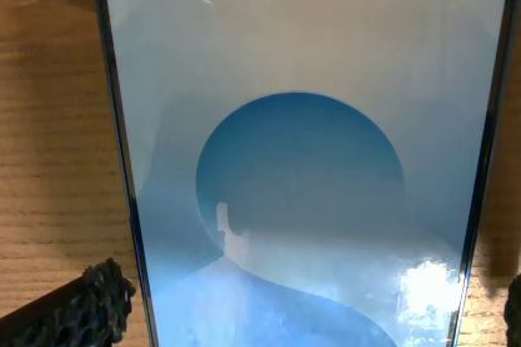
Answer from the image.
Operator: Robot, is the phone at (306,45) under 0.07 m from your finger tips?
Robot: Yes.
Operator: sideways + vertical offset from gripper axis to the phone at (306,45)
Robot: Left: 0.001 m, up: 0.057 m.
